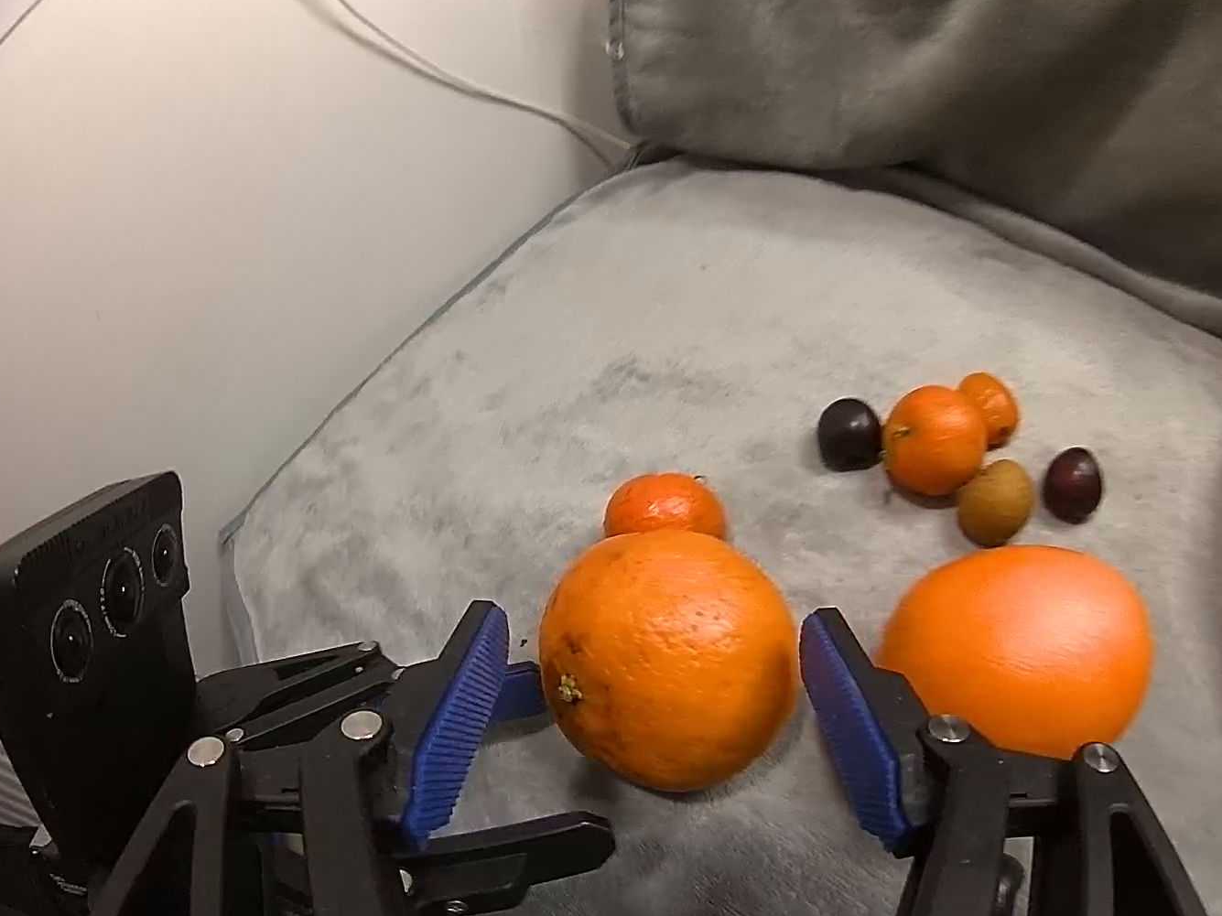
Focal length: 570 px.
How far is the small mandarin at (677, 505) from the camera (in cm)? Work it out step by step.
Real size ≈ 3.9 cm
Edge pixels: (606, 505), (723, 506)
Size in the image = √((723 - 606)² + (506 - 505)²) = 117 px
Distance = focal length · real size / size in the image = 570 · 3.9 / 117 = 19.0 cm
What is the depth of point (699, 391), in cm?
24.2
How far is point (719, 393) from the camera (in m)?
0.238
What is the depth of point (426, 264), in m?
0.347
